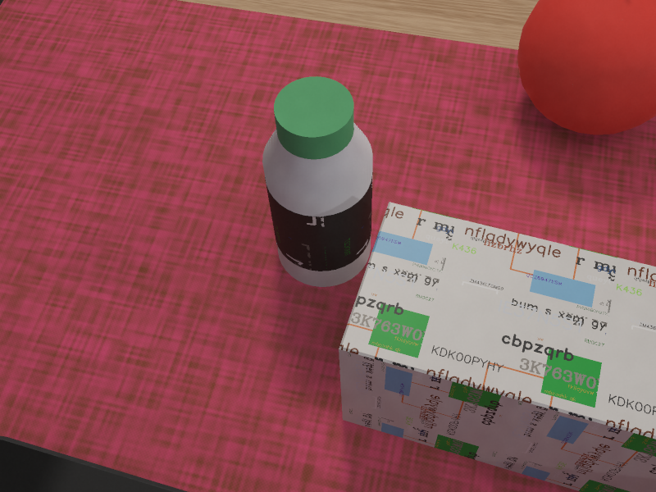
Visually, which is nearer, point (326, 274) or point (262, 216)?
point (326, 274)

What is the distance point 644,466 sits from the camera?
26.6 cm

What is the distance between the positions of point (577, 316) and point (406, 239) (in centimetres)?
6.6

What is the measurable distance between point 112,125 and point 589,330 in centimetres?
27.4

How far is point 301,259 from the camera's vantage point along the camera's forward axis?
344 mm

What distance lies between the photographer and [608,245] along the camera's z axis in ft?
1.209

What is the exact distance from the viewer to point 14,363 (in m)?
0.347

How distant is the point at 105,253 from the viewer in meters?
0.376

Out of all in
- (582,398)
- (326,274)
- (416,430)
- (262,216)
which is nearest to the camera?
(582,398)

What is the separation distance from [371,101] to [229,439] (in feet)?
0.649

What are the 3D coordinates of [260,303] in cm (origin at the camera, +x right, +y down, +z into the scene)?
(-3.1, 2.7, 35.9)

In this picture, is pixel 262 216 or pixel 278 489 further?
pixel 262 216

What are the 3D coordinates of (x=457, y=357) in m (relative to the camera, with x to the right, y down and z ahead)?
(0.044, 0.038, 0.261)

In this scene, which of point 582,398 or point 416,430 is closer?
point 582,398

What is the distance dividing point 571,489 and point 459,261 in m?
0.109

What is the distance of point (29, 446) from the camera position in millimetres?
319

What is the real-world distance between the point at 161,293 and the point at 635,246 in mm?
225

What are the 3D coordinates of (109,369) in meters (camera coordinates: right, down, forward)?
(-0.097, 0.055, 0.344)

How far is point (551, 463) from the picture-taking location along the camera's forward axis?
29.2 centimetres

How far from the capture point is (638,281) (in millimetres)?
273

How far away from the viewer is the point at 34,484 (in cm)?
31.0

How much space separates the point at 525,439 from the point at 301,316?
4.65 inches

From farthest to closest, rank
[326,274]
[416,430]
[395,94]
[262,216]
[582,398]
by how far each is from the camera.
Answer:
1. [395,94]
2. [262,216]
3. [326,274]
4. [416,430]
5. [582,398]
